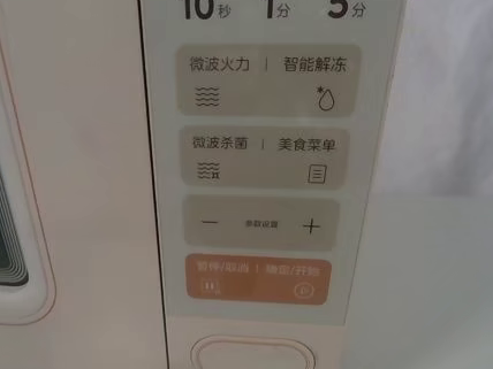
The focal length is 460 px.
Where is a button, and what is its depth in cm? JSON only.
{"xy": [221, 222], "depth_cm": 17.4}
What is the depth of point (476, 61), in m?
0.454
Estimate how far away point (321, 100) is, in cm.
14.6
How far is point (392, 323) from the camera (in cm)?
29.2
